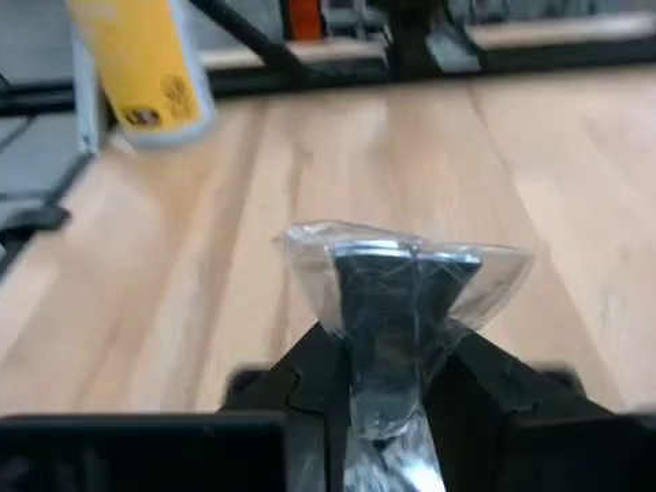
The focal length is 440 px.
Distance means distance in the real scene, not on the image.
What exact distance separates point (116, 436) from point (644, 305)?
32.0cm

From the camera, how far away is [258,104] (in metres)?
0.530

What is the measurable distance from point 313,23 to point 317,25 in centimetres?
2.6

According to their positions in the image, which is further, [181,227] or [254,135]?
[254,135]

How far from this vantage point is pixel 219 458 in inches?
1.37

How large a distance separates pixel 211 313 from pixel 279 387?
24.4 cm

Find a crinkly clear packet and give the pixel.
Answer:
(399, 268)

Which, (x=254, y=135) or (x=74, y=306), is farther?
(x=254, y=135)

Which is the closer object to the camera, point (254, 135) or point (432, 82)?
point (254, 135)

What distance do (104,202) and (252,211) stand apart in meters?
0.142

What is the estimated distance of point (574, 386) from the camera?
18.0 cm

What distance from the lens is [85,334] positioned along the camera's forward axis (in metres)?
0.294

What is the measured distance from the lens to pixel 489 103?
482 mm

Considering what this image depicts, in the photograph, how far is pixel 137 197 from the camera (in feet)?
1.338

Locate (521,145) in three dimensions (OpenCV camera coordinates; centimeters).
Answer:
(18.4, -9.6, 41.5)

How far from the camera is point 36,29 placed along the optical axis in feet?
10.161

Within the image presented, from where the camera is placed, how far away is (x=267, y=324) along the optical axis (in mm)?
286

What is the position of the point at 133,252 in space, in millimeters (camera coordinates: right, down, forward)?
(-154, 5, 351)
